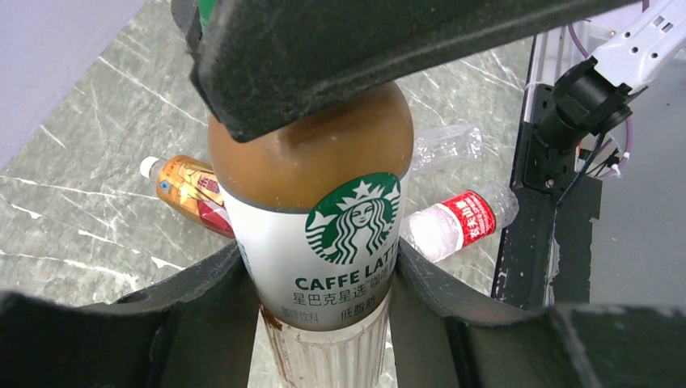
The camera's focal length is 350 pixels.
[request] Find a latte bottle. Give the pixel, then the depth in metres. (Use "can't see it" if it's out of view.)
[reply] (307, 154), 0.072 m
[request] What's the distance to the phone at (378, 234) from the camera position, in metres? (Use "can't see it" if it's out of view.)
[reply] can't see it
